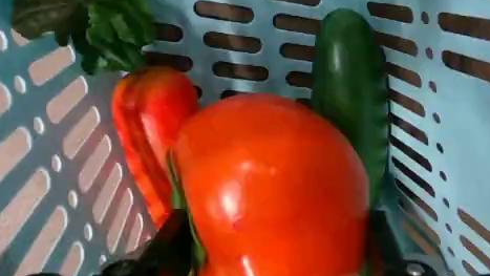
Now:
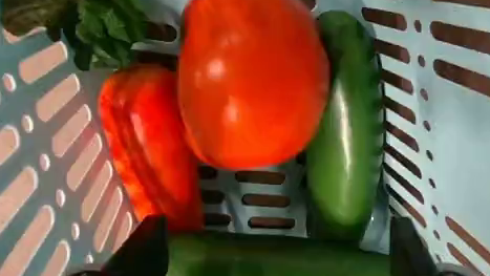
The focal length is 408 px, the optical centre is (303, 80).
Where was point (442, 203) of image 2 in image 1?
[453, 195]
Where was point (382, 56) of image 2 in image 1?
[388, 49]
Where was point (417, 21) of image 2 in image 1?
[424, 13]
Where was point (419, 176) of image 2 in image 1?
[429, 169]
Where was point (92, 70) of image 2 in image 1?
[100, 74]
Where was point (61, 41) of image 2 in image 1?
[69, 45]
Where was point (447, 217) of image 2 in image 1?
[459, 210]
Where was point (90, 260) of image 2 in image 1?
[104, 261]
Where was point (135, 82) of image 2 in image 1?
[146, 84]
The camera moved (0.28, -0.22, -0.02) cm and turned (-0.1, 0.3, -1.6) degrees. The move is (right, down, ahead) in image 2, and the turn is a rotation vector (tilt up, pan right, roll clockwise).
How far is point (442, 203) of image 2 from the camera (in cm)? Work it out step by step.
In image 1: (453, 195)
Lens distortion: small
With the camera's turn undone = (453, 195) rotated by (0.1, -0.3, 1.6) degrees = (447, 198)
Disparity in x = 447 - 442 = 5 px, too small to triangulate
Depth by eye ≈ 20.6 cm
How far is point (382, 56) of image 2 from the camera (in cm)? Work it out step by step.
In image 1: (388, 49)
Lens distortion: small
With the camera's turn undone = (388, 49) rotated by (0.1, -0.3, 1.6) degrees = (387, 51)
Disparity in x = 387 - 382 = 5 px, too small to triangulate
Depth by eye ≈ 22.2 cm
